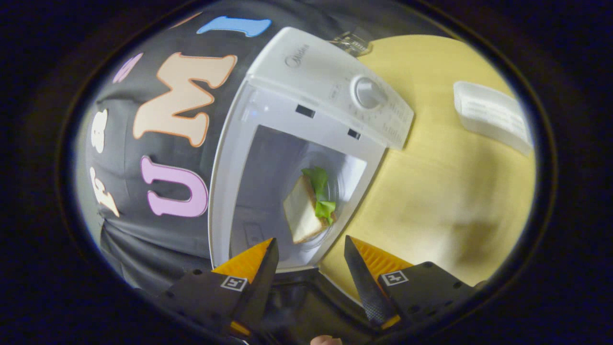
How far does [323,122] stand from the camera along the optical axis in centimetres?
17.9

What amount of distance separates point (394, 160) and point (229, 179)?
26.5cm

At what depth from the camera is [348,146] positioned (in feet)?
0.701

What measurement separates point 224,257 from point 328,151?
31.6 cm

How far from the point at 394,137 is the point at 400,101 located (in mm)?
65

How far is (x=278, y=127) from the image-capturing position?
0.529 feet

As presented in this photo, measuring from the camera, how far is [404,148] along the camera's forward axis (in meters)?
0.230

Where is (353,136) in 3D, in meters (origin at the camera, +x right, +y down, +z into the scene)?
(0.065, -0.065, 0.207)

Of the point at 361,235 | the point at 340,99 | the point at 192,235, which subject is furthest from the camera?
the point at 192,235

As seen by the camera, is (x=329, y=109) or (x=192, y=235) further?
(x=192, y=235)

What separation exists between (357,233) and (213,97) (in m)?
0.588

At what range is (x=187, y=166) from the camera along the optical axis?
42.3 centimetres

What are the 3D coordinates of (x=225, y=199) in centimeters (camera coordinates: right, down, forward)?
(-10.2, 3.3, 16.8)

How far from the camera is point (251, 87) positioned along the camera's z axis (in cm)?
12.4

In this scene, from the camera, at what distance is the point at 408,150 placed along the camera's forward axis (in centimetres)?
22.4

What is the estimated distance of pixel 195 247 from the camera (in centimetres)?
56.0

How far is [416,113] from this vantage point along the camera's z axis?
211mm

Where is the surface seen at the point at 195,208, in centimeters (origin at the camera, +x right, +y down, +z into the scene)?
(-46.2, 14.9, 49.8)

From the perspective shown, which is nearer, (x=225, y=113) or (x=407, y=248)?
(x=407, y=248)

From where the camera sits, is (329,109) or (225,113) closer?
(329,109)

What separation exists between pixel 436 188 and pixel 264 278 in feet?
0.815

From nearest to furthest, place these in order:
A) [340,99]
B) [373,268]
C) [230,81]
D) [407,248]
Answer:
[373,268], [340,99], [407,248], [230,81]

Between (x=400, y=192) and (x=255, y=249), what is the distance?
23.4cm
